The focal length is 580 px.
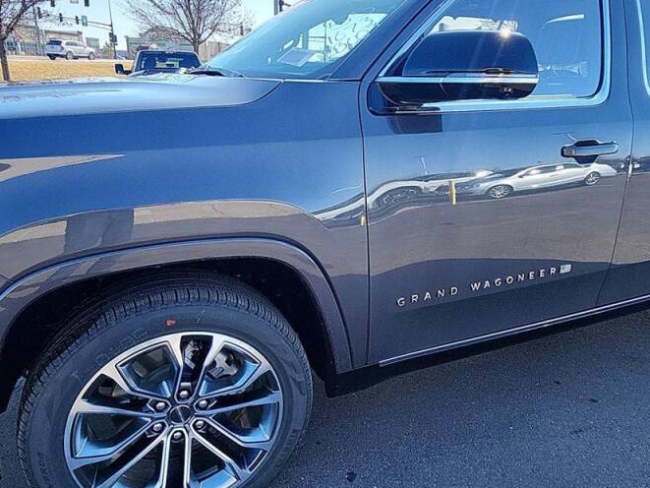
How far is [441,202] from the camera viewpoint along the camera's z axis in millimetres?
2079

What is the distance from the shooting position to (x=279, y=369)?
6.75 ft

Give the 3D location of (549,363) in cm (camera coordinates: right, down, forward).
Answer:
(126, 67, 324)

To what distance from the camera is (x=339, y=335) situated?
210 cm

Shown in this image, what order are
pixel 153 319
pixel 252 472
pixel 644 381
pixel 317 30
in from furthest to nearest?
pixel 644 381 → pixel 317 30 → pixel 252 472 → pixel 153 319

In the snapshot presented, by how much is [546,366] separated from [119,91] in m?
2.58

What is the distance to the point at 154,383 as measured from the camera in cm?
195

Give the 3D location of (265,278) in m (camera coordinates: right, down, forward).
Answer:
(-0.22, 0.13, 2.11)

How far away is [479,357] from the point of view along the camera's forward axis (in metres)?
3.32

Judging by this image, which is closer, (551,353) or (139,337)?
(139,337)

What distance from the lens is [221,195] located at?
1.75m

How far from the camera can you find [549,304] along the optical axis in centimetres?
255

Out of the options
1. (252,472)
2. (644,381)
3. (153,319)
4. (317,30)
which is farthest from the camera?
(644,381)

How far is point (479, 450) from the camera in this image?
2.51 metres

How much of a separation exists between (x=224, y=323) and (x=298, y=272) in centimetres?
29

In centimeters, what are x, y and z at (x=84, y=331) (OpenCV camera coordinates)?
(-73, 26, 176)

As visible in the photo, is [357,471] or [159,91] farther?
[357,471]

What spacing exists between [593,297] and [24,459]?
7.87 ft

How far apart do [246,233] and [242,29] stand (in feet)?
81.4

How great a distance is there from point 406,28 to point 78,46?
281 ft

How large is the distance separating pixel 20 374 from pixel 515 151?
6.31ft

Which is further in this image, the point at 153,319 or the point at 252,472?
the point at 252,472

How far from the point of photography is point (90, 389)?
6.04ft
